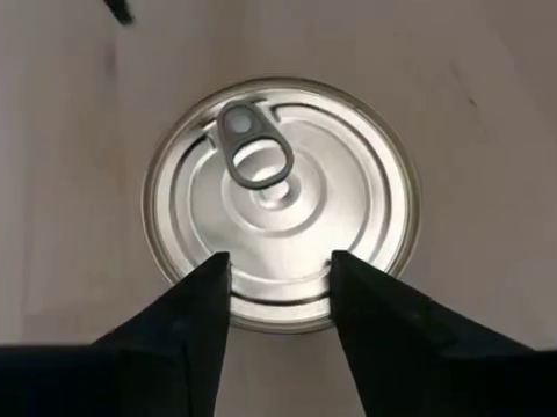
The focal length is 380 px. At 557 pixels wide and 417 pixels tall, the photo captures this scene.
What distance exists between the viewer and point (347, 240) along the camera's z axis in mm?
126

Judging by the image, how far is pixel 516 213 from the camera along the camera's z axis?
14.6 cm

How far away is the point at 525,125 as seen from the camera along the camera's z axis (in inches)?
6.23

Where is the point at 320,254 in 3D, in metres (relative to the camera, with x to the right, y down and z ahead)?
(0.014, 0.015, 0.125)

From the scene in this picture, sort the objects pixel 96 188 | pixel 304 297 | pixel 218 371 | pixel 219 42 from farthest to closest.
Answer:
pixel 219 42
pixel 96 188
pixel 304 297
pixel 218 371

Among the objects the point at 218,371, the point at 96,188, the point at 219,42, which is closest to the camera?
the point at 218,371

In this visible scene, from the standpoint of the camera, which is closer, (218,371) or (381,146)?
(218,371)

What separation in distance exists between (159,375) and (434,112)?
5.93 inches

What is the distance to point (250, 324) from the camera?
11.9 centimetres

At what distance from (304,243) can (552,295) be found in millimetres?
88

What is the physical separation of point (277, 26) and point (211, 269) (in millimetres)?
131

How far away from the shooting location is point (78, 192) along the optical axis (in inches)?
5.80

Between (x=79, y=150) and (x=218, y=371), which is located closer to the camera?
(x=218, y=371)

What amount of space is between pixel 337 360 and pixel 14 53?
196mm

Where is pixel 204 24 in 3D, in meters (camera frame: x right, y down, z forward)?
(-0.035, -0.086, 0.174)

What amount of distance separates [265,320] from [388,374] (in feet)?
0.170

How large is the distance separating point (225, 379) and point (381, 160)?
9.2cm

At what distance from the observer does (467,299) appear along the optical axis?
0.446ft

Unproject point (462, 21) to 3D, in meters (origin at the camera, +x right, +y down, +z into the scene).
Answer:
(0.082, -0.084, 0.175)

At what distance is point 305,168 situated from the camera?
132 mm

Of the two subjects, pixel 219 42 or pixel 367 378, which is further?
pixel 219 42

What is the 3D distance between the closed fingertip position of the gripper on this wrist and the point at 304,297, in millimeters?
16

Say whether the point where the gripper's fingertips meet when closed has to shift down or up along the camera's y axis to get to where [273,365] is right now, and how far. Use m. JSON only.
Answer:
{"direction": "down", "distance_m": 0.035}

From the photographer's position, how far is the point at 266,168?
0.129m

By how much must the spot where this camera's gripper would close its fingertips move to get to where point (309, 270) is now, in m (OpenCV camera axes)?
(0.009, 0.002, 0.014)

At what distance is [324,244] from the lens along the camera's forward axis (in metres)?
0.126

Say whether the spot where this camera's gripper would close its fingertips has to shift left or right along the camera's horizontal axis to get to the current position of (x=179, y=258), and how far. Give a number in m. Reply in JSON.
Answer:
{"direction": "left", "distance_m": 0.034}
